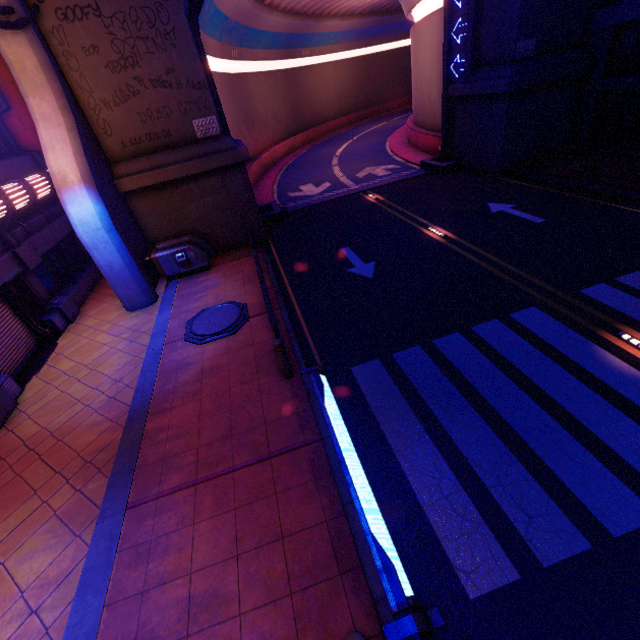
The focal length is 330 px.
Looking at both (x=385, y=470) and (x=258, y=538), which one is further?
(x=385, y=470)

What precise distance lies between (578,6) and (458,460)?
20.1 meters

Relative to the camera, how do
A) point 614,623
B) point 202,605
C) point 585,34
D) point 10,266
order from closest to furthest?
1. point 614,623
2. point 202,605
3. point 10,266
4. point 585,34

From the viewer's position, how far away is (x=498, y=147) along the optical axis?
1629 cm

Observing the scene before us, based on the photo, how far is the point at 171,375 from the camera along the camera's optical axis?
8564mm

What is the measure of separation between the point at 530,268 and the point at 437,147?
1589 centimetres

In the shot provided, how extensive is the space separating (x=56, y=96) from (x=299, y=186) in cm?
1536

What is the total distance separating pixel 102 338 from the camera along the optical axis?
428 inches

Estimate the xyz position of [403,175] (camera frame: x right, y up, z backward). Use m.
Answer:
(5.19, 8.98, -20.29)

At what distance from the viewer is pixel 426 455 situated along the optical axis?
573 centimetres

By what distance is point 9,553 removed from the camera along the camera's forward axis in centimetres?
553

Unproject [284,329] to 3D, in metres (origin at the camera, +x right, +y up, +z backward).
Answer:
(-1.02, -0.26, -9.29)

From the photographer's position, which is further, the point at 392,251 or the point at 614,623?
the point at 392,251

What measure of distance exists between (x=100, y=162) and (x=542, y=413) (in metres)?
15.3

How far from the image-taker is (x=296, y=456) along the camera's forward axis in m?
5.98

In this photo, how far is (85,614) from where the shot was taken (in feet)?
15.1

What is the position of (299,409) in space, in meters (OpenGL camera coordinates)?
(-0.43, -1.89, -6.84)

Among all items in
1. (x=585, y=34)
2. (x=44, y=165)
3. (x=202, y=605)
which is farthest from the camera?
(x=585, y=34)

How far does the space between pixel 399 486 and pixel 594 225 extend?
11.4 metres

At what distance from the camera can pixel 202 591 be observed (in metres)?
4.56

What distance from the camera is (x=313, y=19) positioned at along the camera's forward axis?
3431 cm

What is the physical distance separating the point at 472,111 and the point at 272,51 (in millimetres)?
25684

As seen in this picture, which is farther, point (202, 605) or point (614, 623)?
point (202, 605)
